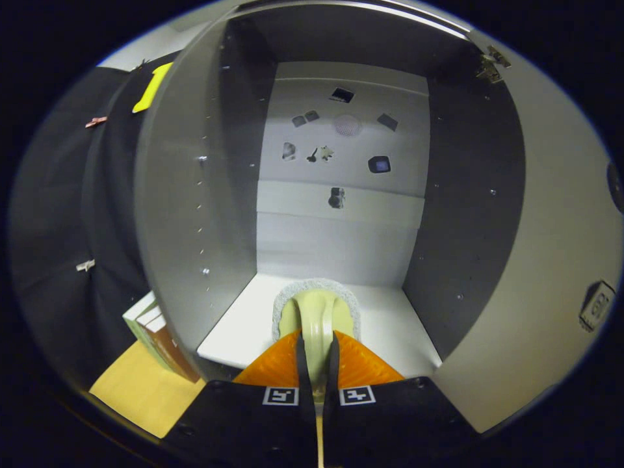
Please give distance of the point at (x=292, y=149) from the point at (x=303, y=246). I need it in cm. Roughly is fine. About 23 centimeters
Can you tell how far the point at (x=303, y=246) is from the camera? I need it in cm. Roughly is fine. About 46 centimeters
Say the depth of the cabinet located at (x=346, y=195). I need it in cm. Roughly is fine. About 41 centimeters
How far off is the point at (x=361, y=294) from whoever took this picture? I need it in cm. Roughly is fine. About 42 centimeters
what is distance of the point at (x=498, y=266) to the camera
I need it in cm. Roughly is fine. About 16 centimeters
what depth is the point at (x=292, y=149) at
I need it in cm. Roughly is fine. About 40 centimeters
